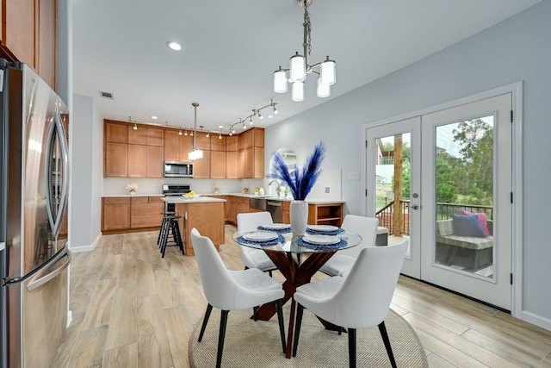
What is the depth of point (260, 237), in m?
1.830
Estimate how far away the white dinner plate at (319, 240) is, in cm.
178.1
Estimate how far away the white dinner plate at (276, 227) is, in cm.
226.8
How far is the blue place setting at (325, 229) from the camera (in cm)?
217.0
